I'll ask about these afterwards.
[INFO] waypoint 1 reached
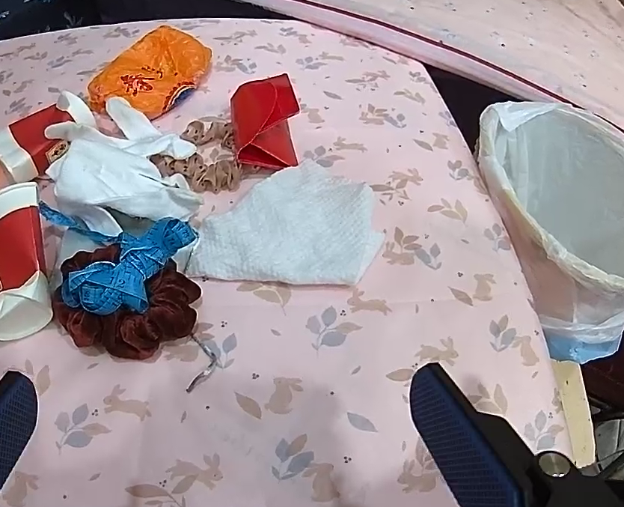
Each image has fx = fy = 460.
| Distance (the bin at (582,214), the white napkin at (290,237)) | 43.4 cm |
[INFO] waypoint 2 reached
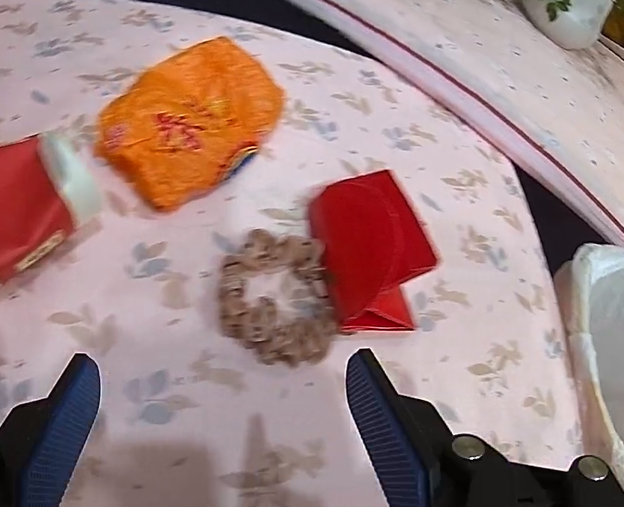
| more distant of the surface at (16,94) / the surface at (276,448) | The surface at (16,94) |
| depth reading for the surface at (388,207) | 25.1 cm |
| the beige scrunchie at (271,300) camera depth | 22.9 cm |
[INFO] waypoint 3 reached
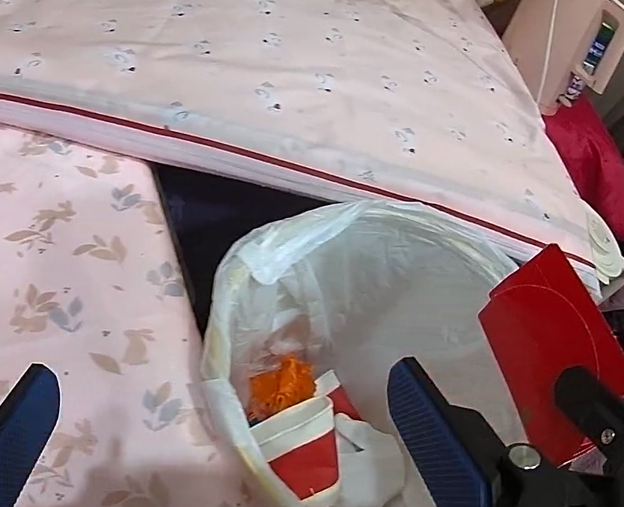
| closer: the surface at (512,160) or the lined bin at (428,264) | The lined bin at (428,264) |
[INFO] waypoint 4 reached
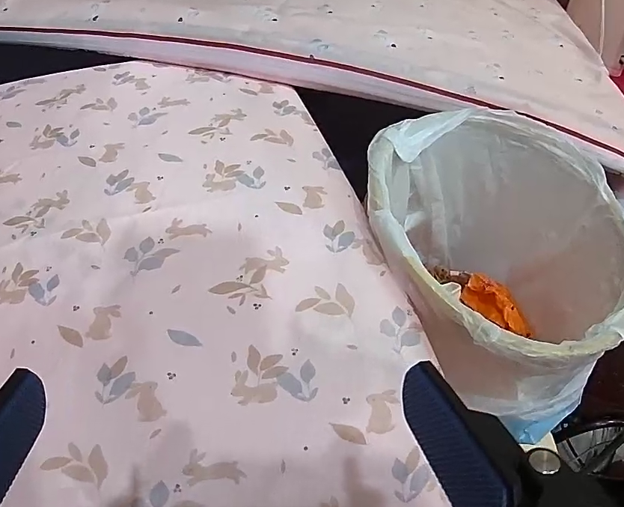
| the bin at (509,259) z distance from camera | 48.7 cm |
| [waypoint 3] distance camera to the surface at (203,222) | 36.7 cm |
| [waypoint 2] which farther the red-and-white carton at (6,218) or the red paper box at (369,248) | The red paper box |
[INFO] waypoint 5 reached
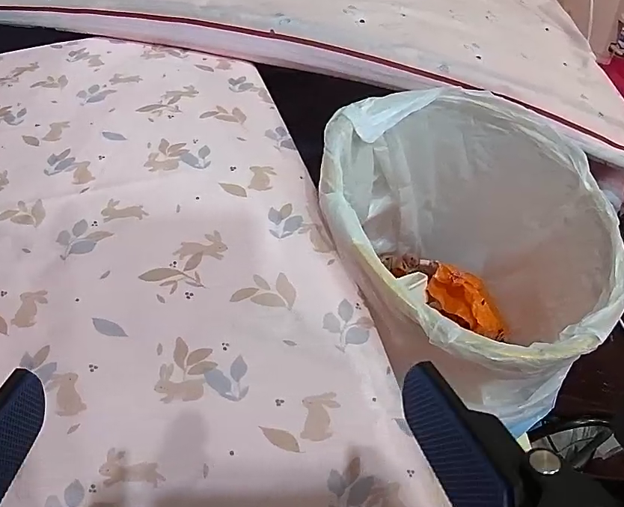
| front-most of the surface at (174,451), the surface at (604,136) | The surface at (174,451) |
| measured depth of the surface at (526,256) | 42.4 cm |
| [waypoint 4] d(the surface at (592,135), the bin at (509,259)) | 16.6 cm |
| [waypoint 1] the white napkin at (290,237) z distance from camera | 31.5 cm |
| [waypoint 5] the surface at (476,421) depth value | 9.0 cm |
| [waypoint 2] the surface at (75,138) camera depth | 25.0 cm |
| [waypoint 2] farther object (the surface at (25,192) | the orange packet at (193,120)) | The orange packet at (193,120) |
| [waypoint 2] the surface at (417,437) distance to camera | 8.6 cm |
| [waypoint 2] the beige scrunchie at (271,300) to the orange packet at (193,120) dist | 12.0 cm |
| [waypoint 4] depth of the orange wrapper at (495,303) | 38.1 cm |
